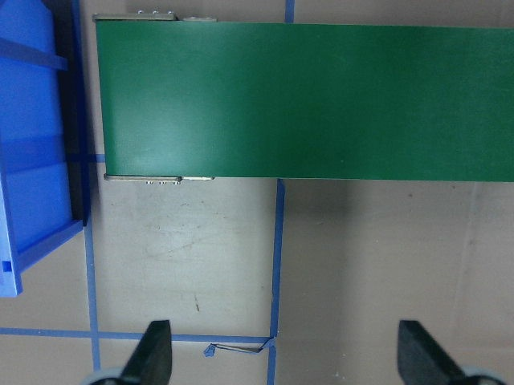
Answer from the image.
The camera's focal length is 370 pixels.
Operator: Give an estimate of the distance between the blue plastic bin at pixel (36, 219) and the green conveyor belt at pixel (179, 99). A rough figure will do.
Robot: 19 centimeters.
